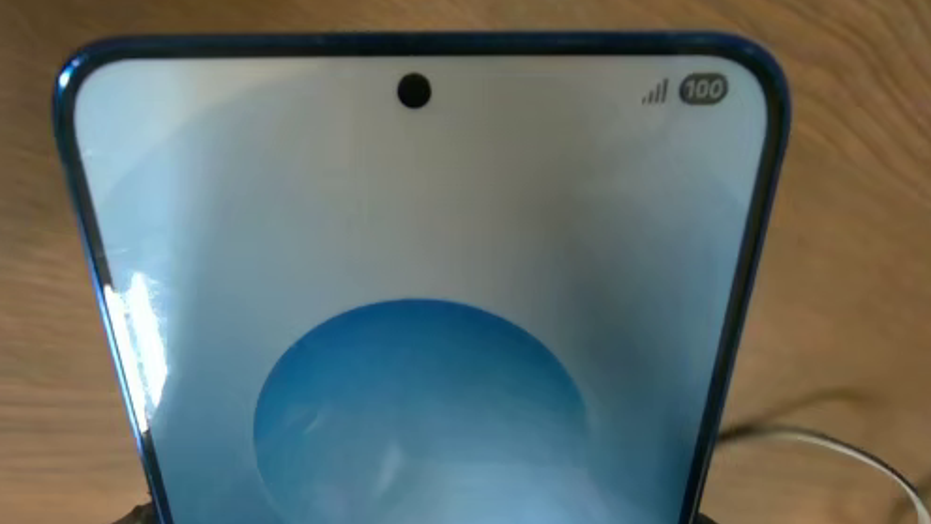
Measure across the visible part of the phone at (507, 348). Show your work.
Real size ~ 7.5 cm
Edges: (113, 348), (734, 348)
Size in pixels = 734 - 113 = 621 px
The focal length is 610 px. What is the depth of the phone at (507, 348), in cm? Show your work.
Distance = focal length * real size / size in pixels = 610 * 7.5 / 621 = 7.4 cm
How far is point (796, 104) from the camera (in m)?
0.182
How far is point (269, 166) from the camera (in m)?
0.064
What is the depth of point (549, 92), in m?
0.062
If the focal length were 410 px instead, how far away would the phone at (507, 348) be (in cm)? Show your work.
Distance = focal length * real size / size in pixels = 410 * 7.5 / 621 = 5.0 cm
